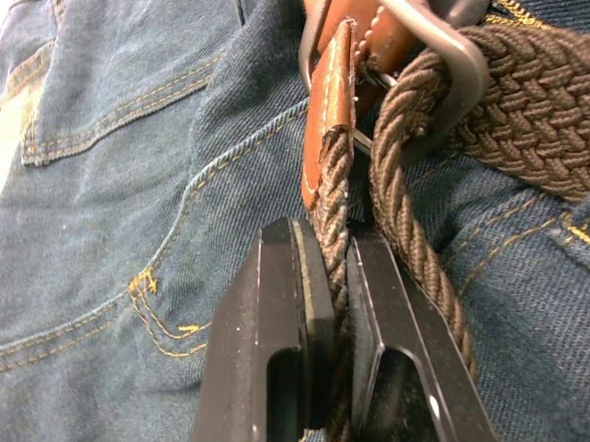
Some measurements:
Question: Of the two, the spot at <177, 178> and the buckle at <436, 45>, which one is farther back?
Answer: spot at <177, 178>

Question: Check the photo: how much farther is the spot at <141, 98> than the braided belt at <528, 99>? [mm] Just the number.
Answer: 97

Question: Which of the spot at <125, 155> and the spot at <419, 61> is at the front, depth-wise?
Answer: spot at <419, 61>

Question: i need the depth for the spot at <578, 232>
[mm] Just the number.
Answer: 84

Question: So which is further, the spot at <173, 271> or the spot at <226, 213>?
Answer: spot at <173, 271>

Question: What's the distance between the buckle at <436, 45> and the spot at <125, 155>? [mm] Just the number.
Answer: 151

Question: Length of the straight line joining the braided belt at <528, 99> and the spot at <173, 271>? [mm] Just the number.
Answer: 113

